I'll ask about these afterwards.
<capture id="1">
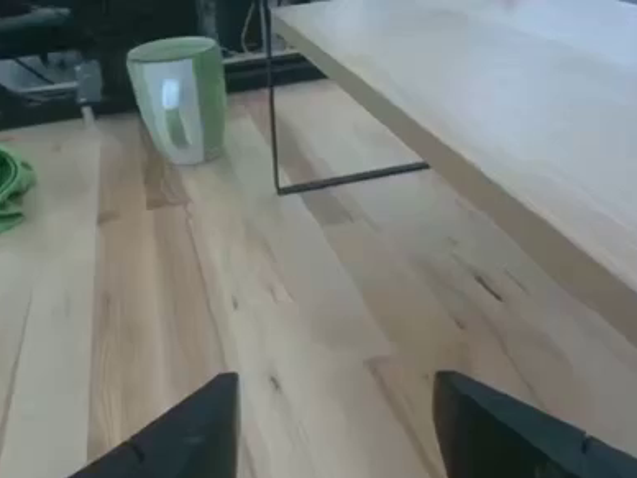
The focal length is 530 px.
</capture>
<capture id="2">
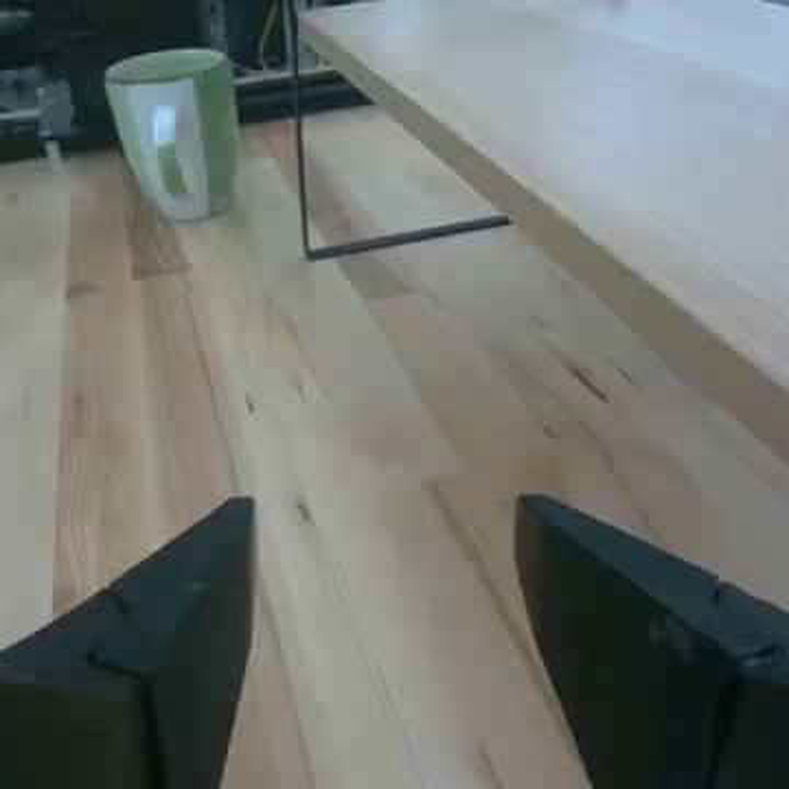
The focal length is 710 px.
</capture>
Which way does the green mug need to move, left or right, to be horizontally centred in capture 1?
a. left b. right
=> b.
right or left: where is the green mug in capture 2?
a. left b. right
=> a.
